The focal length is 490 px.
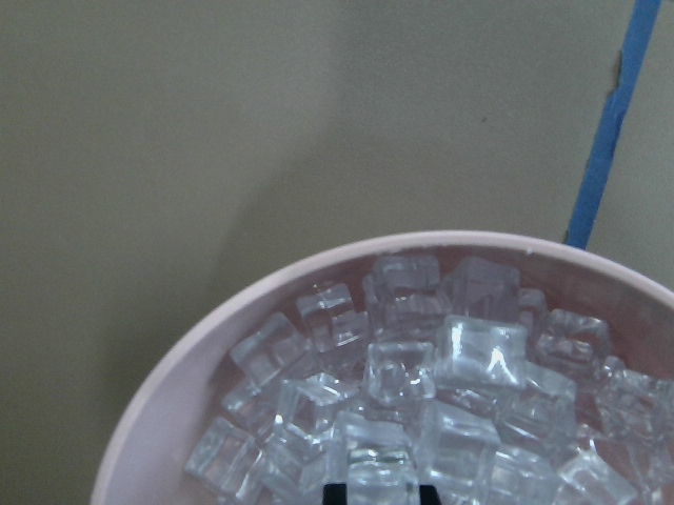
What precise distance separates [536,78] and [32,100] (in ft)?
0.730

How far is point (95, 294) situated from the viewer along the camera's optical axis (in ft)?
0.753

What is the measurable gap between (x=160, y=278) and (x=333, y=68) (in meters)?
0.123

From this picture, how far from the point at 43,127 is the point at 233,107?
0.088 metres

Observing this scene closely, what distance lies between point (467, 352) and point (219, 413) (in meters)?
0.098

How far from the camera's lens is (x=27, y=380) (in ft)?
0.778

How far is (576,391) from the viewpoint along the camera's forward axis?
0.168m

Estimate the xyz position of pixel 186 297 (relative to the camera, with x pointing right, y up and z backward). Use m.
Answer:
(-0.071, -0.022, -0.227)

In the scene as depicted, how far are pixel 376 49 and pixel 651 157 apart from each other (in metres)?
0.127

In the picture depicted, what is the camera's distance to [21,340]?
23.5 cm

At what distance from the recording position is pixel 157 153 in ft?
0.719

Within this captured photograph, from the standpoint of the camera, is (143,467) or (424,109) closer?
(143,467)

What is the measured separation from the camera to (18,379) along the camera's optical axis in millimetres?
237

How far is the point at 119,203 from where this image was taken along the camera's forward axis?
0.732ft

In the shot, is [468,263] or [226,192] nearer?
[468,263]

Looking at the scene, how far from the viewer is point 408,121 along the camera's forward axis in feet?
0.695

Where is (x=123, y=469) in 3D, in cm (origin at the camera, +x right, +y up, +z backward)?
(-6.0, -6.2, -13.7)

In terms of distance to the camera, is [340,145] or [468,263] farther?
[340,145]

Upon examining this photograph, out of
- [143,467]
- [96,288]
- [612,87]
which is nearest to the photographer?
[143,467]

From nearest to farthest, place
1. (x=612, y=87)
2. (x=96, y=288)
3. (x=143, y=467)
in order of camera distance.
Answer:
1. (x=143, y=467)
2. (x=612, y=87)
3. (x=96, y=288)

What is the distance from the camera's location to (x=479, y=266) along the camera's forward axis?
0.523 ft

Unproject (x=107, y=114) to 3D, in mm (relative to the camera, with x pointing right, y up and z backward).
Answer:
(-103, 61, -218)

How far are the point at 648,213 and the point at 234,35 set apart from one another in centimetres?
19.6
